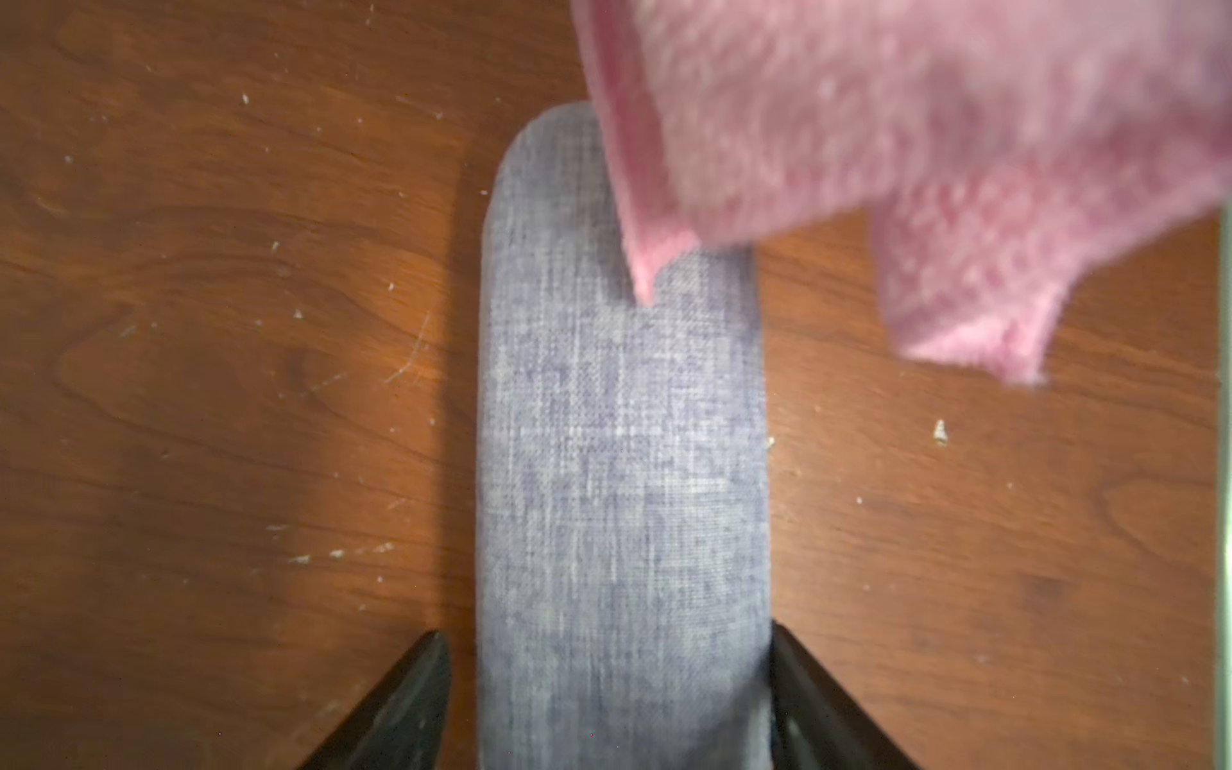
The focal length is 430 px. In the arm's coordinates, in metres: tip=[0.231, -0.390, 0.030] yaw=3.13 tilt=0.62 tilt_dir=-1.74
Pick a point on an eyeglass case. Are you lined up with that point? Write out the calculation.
Eyeglass case: at (620, 466)
Going straight down, the gripper lands at: (608, 637)
Offset right in the picture: about 0.001 m
Offset up in the picture: about 0.035 m
Picture right, in the arm's axes = (cos(yaw), sin(yaw)) = (cos(3.13), sin(3.13)) = (-1.000, 0.012)
Picture up, in the arm's axes = (-sin(yaw), cos(yaw)) = (-0.012, -1.000)
Move = offset right * picture right + offset up * picture up = 0.001 * (-1.000, 0.012) + 0.035 * (-0.012, -1.000) = (-0.001, -0.035) m
Target = tip + move = (0.231, -0.390) + (-0.001, -0.035) = (0.230, -0.425) m
Length of the move = sqrt((-0.001)^2 + (-0.035)^2) = 0.035 m
Lined up (within 0.02 m)? 0.035 >= 0.02, so no
